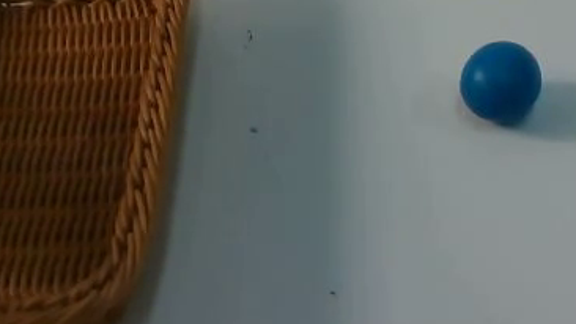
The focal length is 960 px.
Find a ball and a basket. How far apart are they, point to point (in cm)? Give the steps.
Ball: at (502, 81), depth ≈ 48.4 cm
Basket: at (10, 114), depth ≈ 53.1 cm
Difference in the image plane ≈ 26.5 cm
Depth difference = 53.1 - 48.4 = 4.7 cm
Distance = √(difference in the image plane² + depth difference²) = √(26.5² + 4.7²) = 26.9 cm
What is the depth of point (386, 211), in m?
0.474
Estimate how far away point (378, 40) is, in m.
0.552
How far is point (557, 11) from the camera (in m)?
0.554
